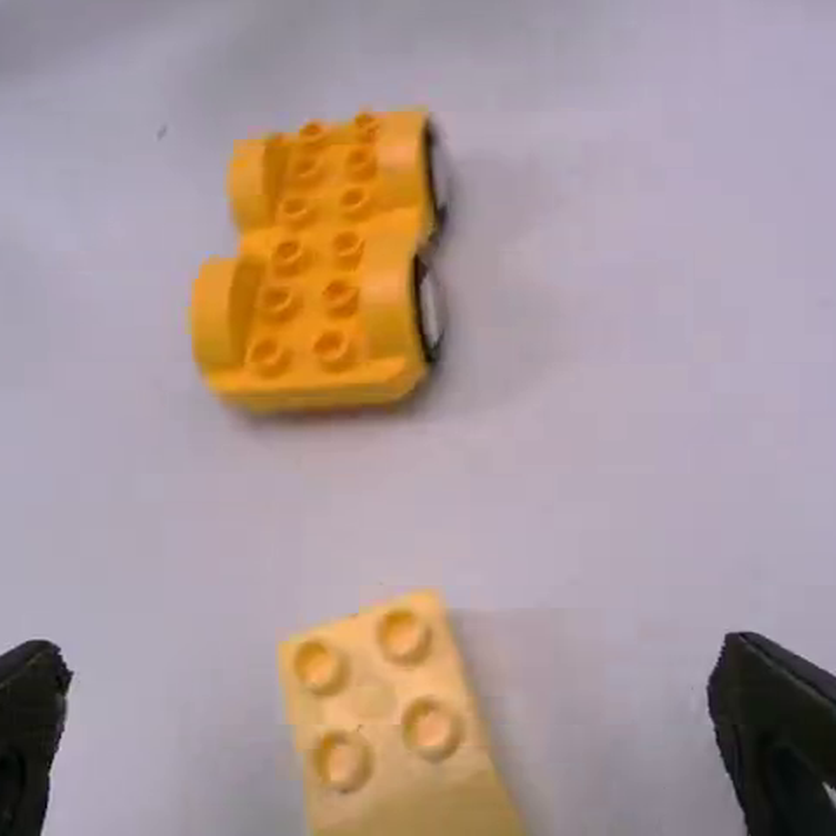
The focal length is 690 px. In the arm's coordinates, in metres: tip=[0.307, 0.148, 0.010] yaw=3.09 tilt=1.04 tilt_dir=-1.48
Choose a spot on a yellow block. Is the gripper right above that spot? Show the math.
Yellow block: at (380, 704)
Going straight down, the gripper lands at: (433, 714)
Offset right in the picture ≈ -0.009 m
Offset up in the picture ≈ 0.002 m
Picture right, in the arm's axes = (cos(yaw), sin(yaw)) = (cos(3.09), sin(3.09)) = (-0.999, 0.052)
Picture up, in the arm's axes = (-sin(yaw), cos(yaw)) = (-0.052, -0.999)
Move = offset right × picture right + offset up × picture up = -0.009 × (-0.999, 0.052) + 0.002 × (-0.052, -0.999) = (0.009, -0.002) m
Goal = tip + move = (0.307, 0.148) + (0.009, -0.002) = (0.316, 0.146) m
Length of the move = √(0.009² + (-0.002)²) = 0.009 m
Lined up (within 0.02 m)? 0.009 < 0.02, so yes
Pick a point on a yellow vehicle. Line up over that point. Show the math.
Yellow vehicle: at (323, 317)
Going straight down, the gripper lands at: (433, 714)
Offset right in the picture ≈ -0.023 m
Offset up in the picture ≈ 0.091 m
Picture right, in the arm's axes = (cos(yaw), sin(yaw)) = (cos(3.09), sin(3.09)) = (-0.999, 0.052)
Picture up, in the arm's axes = (-sin(yaw), cos(yaw)) = (-0.052, -0.999)
Move = offset right × picture right + offset up × picture up = -0.023 × (-0.999, 0.052) + 0.091 × (-0.052, -0.999) = (0.018, -0.092) m
Goal = tip + move = (0.307, 0.148) + (0.018, -0.092) = (0.325, 0.056) m
Length of the move = √(0.018² + (-0.092)²) = 0.094 m
Lined up to begin with (within 0.02 m)? 0.094 ≥ 0.02, so no
